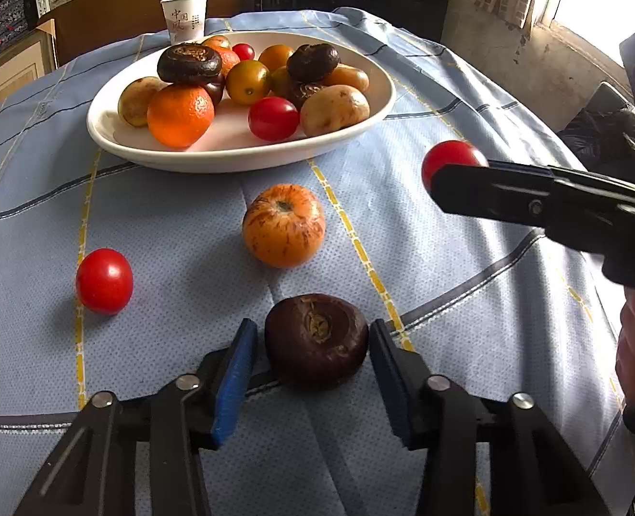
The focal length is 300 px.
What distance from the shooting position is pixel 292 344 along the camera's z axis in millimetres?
106

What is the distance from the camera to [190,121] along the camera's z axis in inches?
6.15

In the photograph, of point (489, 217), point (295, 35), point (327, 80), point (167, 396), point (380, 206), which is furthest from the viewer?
point (295, 35)

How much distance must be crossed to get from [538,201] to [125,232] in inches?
7.68

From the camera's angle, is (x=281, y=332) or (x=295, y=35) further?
(x=295, y=35)

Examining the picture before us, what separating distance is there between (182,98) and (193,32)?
307mm

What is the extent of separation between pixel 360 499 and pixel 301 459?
3.1cm

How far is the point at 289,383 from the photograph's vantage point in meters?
0.108

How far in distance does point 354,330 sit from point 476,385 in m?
0.073

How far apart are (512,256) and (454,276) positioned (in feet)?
0.183

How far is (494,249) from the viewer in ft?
0.561

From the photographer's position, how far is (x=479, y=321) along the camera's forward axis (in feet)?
0.467

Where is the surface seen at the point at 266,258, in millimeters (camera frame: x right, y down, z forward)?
(-22, 0, 130)

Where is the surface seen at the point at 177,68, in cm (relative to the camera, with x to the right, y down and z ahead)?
(-8.5, -11.5, 13.8)

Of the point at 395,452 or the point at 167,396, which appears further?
the point at 395,452

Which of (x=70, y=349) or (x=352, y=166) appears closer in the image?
(x=70, y=349)

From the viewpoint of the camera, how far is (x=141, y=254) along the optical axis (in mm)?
140

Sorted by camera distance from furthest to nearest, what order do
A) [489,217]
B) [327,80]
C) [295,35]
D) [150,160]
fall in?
[295,35] → [327,80] → [150,160] → [489,217]

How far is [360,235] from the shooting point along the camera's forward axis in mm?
166

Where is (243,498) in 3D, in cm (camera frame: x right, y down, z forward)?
(-2.9, 9.5, 8.5)

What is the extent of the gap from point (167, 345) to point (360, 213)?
0.127 m

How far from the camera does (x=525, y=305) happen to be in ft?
0.486

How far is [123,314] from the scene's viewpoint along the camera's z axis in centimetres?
12.1
